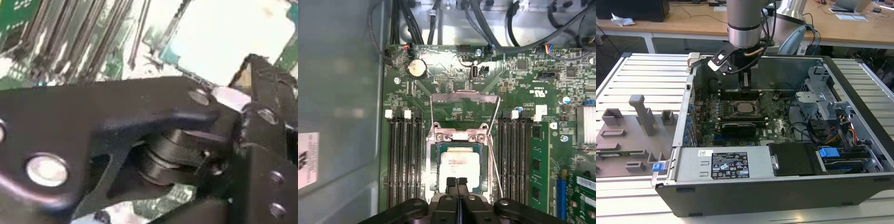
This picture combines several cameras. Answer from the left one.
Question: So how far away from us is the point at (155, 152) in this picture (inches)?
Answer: 4.3

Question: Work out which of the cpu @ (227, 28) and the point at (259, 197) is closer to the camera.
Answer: point at (259, 197)

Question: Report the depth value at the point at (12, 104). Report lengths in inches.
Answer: 3.3

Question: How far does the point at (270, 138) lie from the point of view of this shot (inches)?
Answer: 4.3

